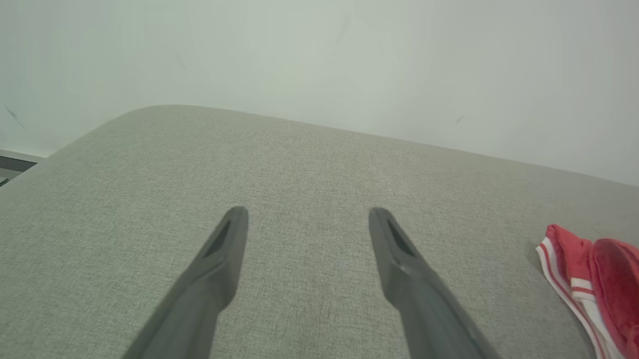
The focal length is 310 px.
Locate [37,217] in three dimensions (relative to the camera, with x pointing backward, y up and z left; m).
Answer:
(-0.226, -0.030, 0.233)

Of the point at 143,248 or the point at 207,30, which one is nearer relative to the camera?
the point at 143,248

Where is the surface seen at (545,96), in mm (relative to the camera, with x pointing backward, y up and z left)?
(-617, 160, -439)

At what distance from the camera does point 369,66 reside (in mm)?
604

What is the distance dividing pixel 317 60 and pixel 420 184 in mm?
371

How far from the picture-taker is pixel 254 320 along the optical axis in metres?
0.180

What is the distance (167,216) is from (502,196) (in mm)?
348

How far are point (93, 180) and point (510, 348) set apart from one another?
1.208 feet

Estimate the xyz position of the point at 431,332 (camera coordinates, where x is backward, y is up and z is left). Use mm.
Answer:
(-66, -34, -25)

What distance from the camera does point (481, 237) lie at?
0.274 meters

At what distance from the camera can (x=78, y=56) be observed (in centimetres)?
60.9

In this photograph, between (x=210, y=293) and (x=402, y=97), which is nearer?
(x=210, y=293)

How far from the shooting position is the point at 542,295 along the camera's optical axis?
0.230m

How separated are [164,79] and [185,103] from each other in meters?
0.061

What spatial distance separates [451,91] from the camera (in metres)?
0.620

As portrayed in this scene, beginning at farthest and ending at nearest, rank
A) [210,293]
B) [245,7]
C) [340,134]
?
[245,7]
[340,134]
[210,293]

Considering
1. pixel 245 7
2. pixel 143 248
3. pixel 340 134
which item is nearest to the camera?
pixel 143 248

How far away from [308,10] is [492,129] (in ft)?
1.425

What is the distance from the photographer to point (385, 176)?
343 mm

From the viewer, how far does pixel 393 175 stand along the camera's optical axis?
0.346m

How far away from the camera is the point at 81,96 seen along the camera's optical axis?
0.651m

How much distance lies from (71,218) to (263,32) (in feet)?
1.562
